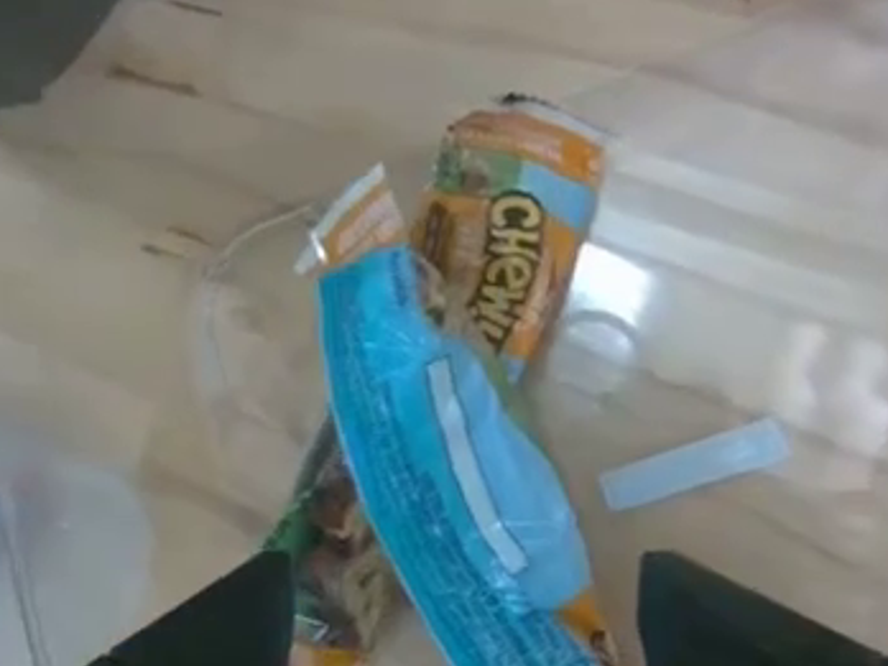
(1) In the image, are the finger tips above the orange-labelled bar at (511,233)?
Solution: No.
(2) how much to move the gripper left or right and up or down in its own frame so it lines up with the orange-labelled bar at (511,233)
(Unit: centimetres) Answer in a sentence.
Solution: In the gripper's own frame, pointing the fingers straight at the orange-labelled bar at (511,233) calls for a shift of 1.5 cm to the right and 3.6 cm up.
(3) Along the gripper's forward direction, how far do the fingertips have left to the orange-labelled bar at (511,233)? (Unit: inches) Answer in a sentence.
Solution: For the fingertips to be even with the orange-labelled bar at (511,233), the arm must advance 3.1 in.
